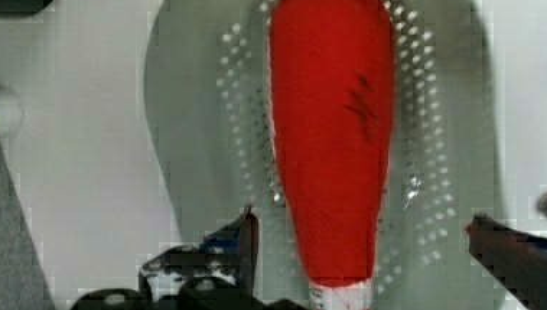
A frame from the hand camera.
The distance from the camera to pixel [399, 137] is 0.274 meters.
The depth at pixel [49, 131] is 0.312 meters.
Measured in 3D, the distance from pixel [81, 49] to pixel [129, 42] is 0.034 meters.
